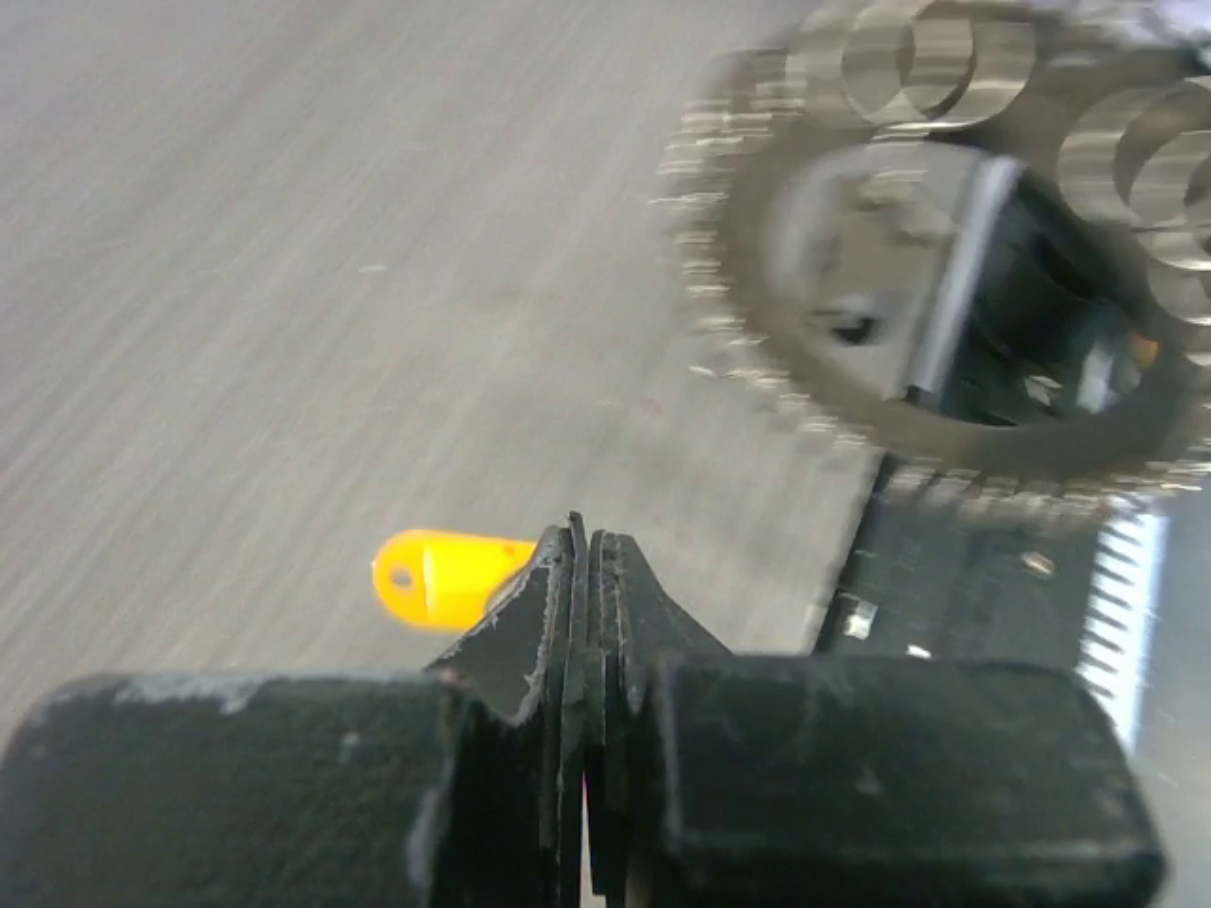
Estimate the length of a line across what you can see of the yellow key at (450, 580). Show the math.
Actual size ≈ 2.2 cm
Endpoints: (445, 631), (456, 534)
Size in the image = √((456 − 445)² + (631 − 534)²) = 98 px
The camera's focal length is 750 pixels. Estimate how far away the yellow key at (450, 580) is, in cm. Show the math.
Depth = focal length × actual size / size in the image = 750 × 2.2 / 98 = 16.8 cm
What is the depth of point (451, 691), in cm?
3.4
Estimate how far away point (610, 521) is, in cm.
35.2
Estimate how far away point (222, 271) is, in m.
0.414
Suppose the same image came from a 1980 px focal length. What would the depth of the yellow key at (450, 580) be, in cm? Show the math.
Depth = focal length × actual size / size in the image = 1980 × 2.2 / 98 = 44.4 cm
